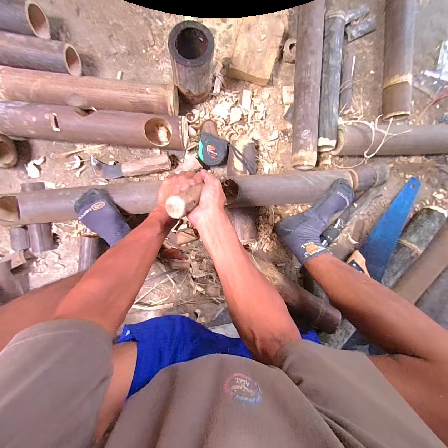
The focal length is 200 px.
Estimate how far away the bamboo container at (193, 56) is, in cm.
49.4
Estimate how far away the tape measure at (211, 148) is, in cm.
56.1
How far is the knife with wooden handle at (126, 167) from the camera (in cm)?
54.6
